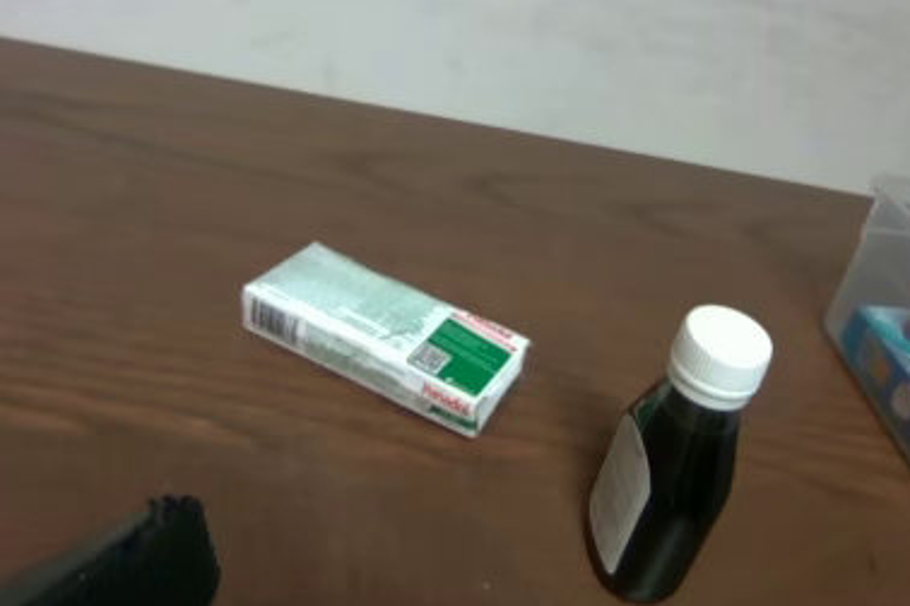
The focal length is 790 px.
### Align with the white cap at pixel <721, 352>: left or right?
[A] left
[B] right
[B] right

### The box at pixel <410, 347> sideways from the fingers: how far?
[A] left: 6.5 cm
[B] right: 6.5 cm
[A] left: 6.5 cm

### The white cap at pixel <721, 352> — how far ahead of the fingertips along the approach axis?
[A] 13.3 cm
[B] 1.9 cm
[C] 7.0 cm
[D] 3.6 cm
[A] 13.3 cm

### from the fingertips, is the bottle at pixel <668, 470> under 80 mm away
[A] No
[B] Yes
[A] No

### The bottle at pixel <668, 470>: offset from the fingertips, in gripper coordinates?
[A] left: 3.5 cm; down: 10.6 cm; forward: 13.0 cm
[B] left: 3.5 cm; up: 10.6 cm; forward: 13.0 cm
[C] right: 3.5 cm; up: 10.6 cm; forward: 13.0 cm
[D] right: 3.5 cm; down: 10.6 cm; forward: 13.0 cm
[D] right: 3.5 cm; down: 10.6 cm; forward: 13.0 cm

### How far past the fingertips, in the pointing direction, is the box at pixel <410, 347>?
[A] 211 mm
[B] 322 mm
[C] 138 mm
[A] 211 mm

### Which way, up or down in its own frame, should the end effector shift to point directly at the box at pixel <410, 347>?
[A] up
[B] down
[B] down

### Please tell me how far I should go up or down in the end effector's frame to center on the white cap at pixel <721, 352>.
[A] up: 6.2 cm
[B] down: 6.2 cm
[B] down: 6.2 cm

